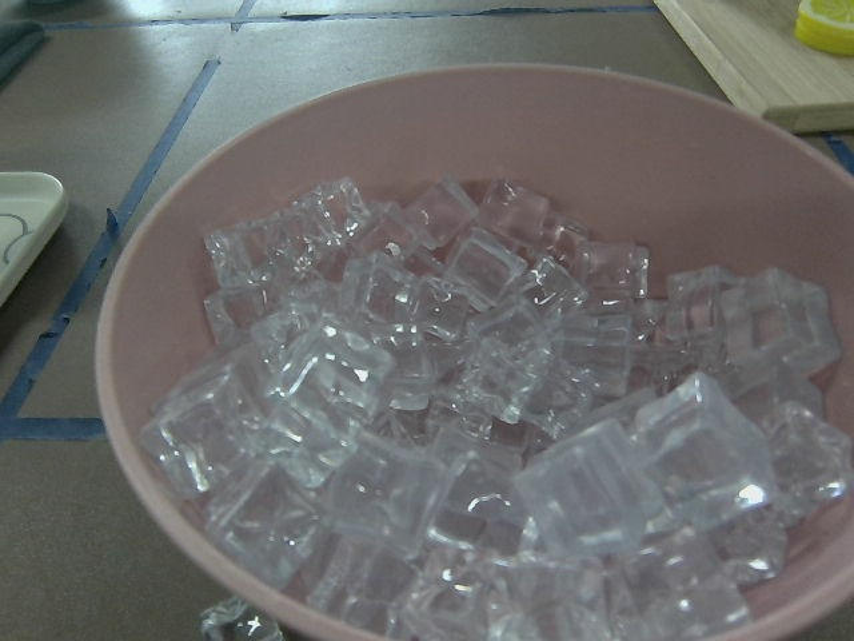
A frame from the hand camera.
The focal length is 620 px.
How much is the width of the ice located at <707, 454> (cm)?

2.7 cm

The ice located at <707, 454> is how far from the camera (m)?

0.140 m

